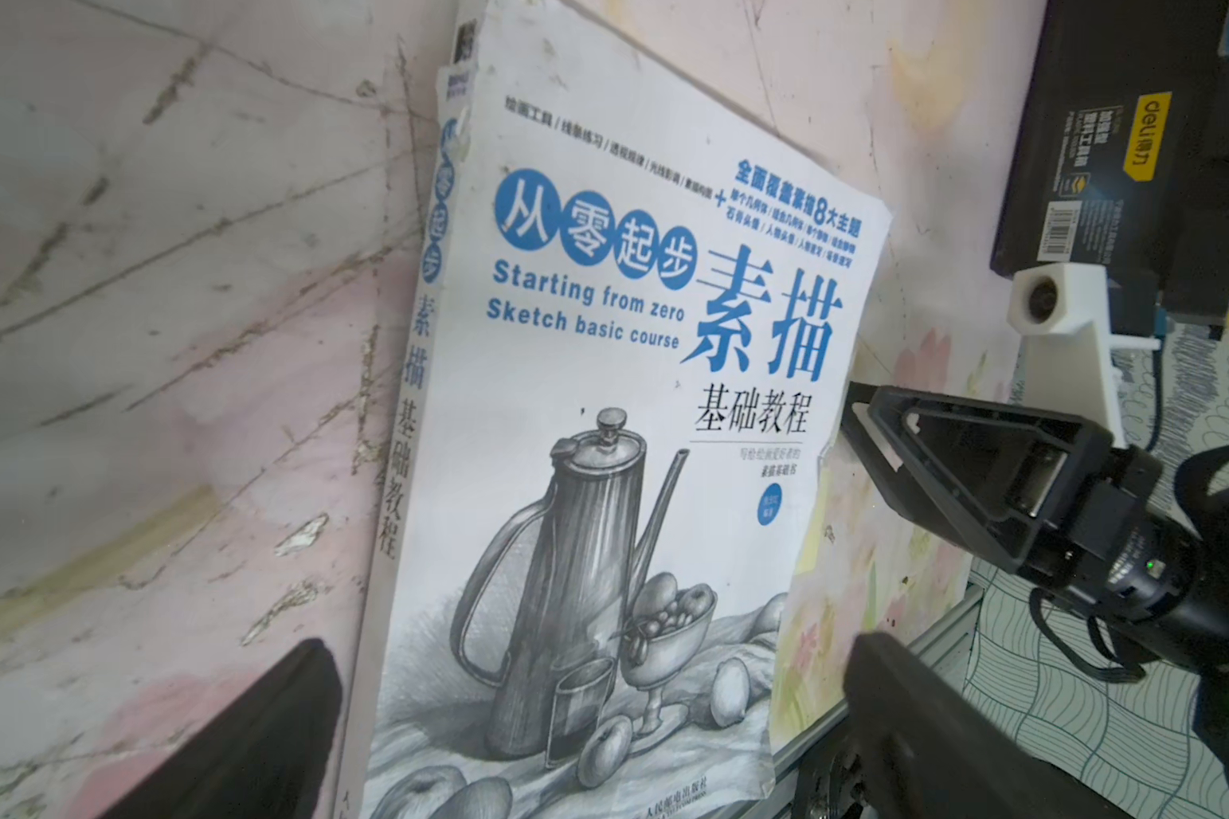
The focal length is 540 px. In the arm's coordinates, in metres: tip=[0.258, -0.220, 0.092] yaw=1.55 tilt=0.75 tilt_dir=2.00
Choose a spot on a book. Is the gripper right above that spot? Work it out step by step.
Book: at (649, 260)
Where the gripper would land: (447, 536)
Error right in the image ~ 0.068 m
Error up in the image ~ 0.067 m
Image right, in the arm's axes = (cos(yaw), sin(yaw)) = (cos(1.55), sin(1.55)) = (0.021, 1.000)
Image up, in the arm's axes = (-sin(yaw), cos(yaw)) = (-1.000, 0.021)
Move = error right * image right + error up * image up = 0.068 * (0.021, 1.000) + 0.067 * (-1.000, 0.021) = (-0.066, 0.069) m
Target = tip + move = (0.258, -0.220) + (-0.066, 0.069) = (0.192, -0.151) m
Distance to move = sqrt((-0.066)**2 + 0.069**2) = 0.095 m
Lined up (within 0.02 m)? 0.095 >= 0.02, so no
